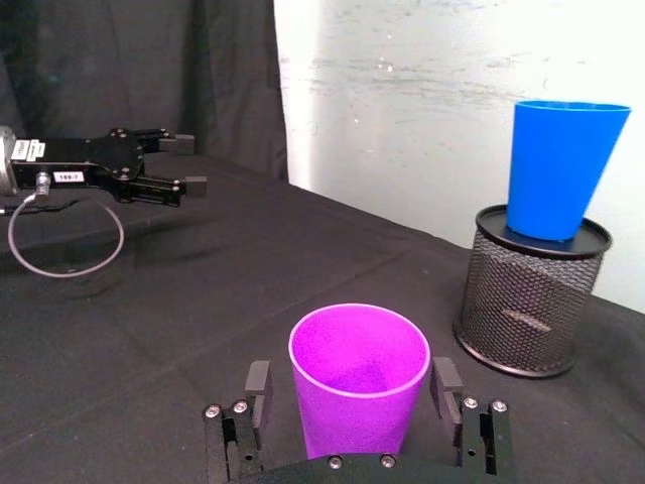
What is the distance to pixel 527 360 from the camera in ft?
0.887

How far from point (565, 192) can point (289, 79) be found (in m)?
0.919

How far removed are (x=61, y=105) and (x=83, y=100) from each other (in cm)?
3.6

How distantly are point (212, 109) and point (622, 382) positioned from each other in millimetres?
874

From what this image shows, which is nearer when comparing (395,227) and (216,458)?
(216,458)

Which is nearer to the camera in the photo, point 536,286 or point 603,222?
point 536,286

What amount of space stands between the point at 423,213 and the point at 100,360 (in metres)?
0.698

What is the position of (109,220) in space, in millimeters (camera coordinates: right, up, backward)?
(-279, 29, -518)

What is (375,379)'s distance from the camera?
21.3 cm

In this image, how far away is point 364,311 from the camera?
0.203 m

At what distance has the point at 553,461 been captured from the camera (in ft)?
0.707

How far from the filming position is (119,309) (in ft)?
1.109

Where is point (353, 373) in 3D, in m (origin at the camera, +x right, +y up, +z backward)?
(0.017, -0.071, -0.215)

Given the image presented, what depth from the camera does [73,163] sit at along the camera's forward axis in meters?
0.329

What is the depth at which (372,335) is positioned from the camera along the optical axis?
0.675 ft

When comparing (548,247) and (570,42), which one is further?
(570,42)

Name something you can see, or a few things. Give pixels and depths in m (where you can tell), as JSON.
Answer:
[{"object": "purple cup", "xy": [358, 378], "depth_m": 0.216}, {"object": "mesh holder", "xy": [529, 292]}]

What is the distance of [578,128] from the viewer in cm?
21.8
